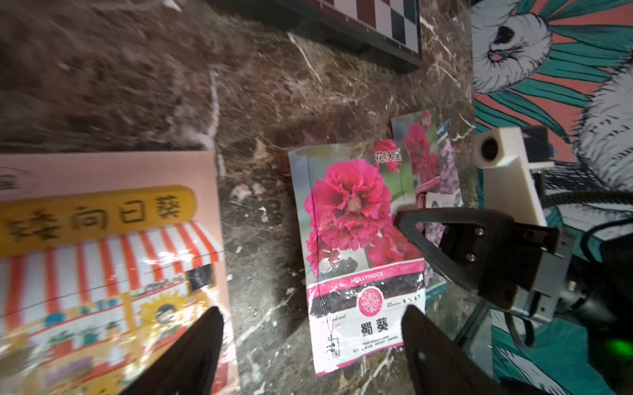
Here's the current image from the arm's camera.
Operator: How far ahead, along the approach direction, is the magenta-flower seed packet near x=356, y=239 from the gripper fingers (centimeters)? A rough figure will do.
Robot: 8
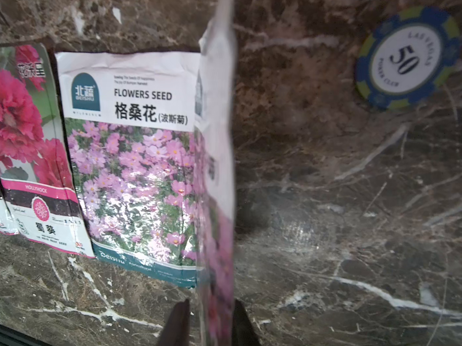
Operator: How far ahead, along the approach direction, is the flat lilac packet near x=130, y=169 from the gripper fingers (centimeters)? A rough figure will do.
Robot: 9
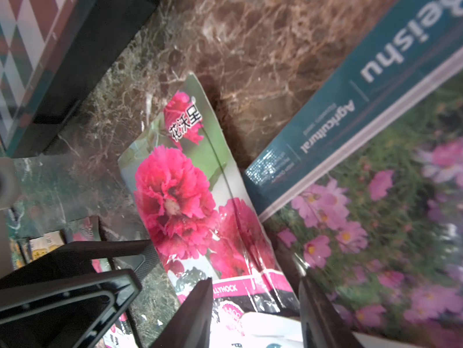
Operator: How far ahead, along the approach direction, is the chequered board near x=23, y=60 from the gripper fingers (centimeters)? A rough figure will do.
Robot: 10
